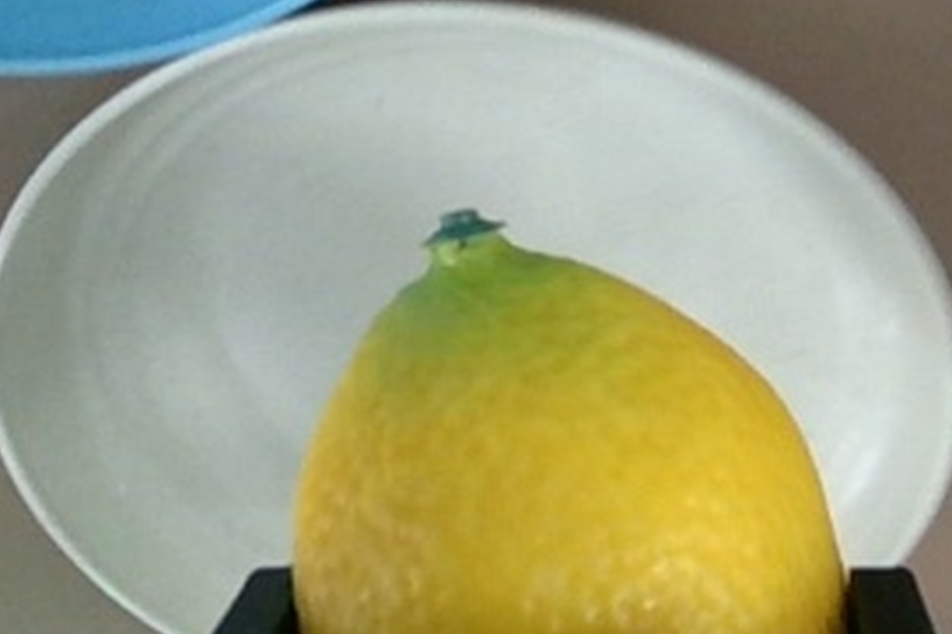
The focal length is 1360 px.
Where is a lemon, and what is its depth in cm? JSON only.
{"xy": [568, 572], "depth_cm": 13.5}
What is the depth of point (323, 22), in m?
0.227
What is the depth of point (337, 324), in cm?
28.6
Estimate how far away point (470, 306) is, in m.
0.157
